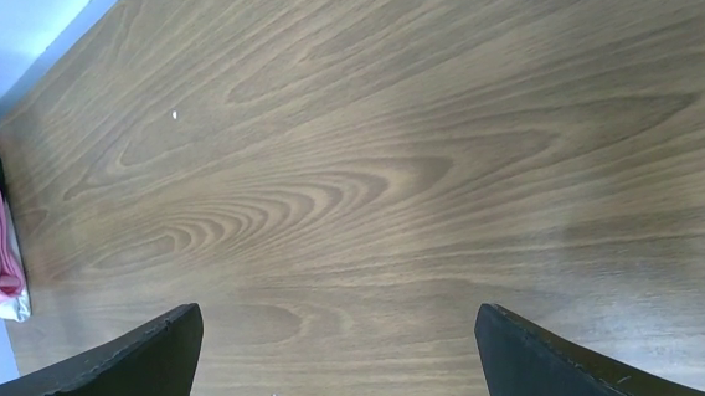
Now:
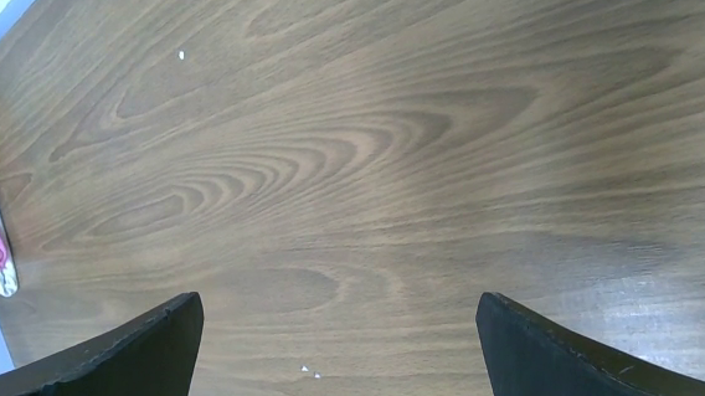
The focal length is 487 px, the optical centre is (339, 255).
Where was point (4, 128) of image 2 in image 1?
[26, 169]
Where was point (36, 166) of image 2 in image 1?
[51, 204]
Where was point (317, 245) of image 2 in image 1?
[284, 285]
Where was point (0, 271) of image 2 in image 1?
[16, 298]
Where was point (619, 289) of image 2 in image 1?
hidden
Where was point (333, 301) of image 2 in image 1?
[297, 335]
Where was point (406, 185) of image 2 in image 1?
[354, 236]
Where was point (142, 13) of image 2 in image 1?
[143, 76]
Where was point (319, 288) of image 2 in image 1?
[286, 324]
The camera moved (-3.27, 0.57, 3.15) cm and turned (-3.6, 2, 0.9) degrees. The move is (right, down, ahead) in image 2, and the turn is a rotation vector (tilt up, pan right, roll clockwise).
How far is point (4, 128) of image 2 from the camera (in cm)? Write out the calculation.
In image 1: (26, 169)
Lens distortion: small
With the camera's turn undone = (26, 169) rotated by (3.6, -2, -0.9) degrees = (-5, 140)
Parallax in y = 140 − 128 = 12 px
Pixels from centre = 140 − 255 = -115 px
Depth = (focal length × move down − pixels from centre × move ahead) / parallax = (487 × 0.57 − (-115) × 3.15) / 12 = (277.59 − (-362.25)) / 12 = 639.84 / 12 = 53.3 cm
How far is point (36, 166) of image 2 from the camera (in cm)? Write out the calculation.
In image 1: (51, 204)
Lens distortion: small
With the camera's turn undone = (51, 204) rotated by (3.6, -2, -0.9) degrees = (24, 176)
Parallax in x = 24 − 36 = -12 px
Pixels from centre = 24 − 339 = -315 px
Depth = (focal length × move right − pixels from centre × move ahead) / parallax = (487 × (-3.27) − (-315) × 3.15) / (-12) = (-1592.49 − (-992.25)) / (-12) = -600.24 / (-12) = 50.0 cm
